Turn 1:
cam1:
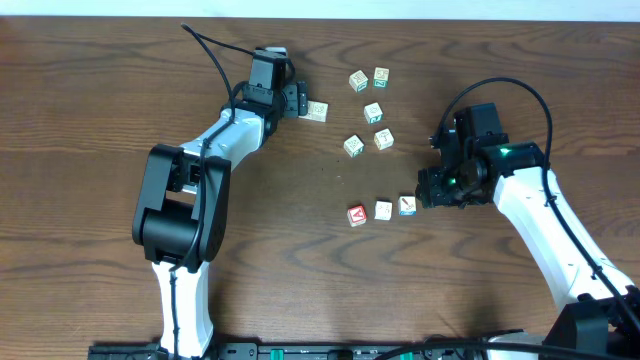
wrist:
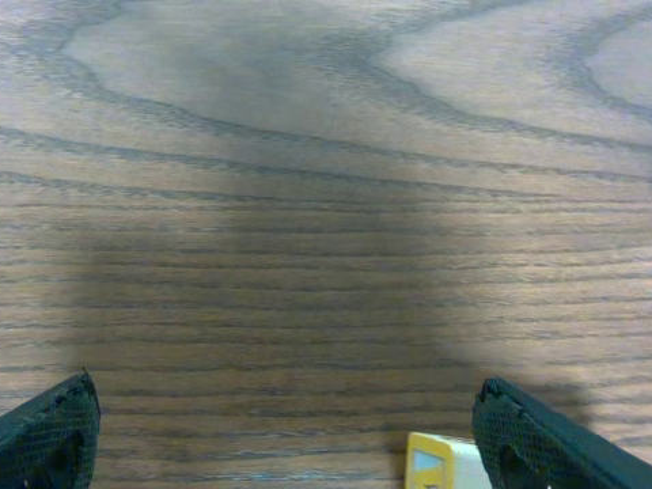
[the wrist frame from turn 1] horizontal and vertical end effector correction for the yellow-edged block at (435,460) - 3.9 cm right / 2.7 cm down.
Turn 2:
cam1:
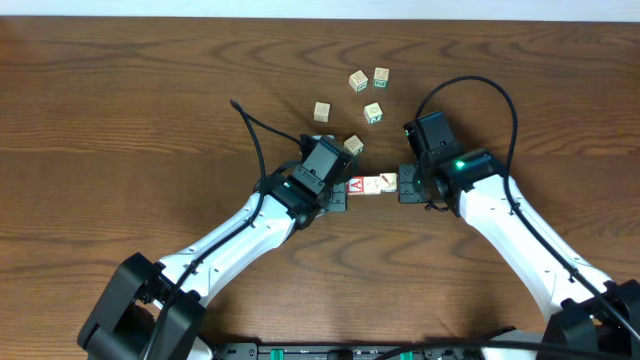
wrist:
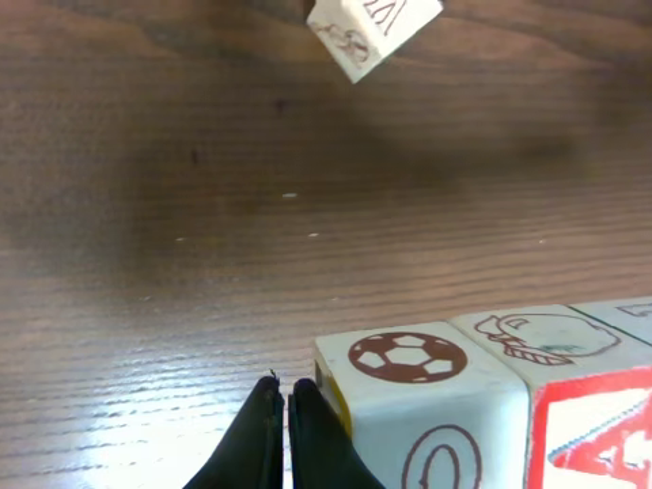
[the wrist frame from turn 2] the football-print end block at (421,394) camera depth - 7.6 cm.
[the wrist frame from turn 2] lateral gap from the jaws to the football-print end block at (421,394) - 2.4 cm right.
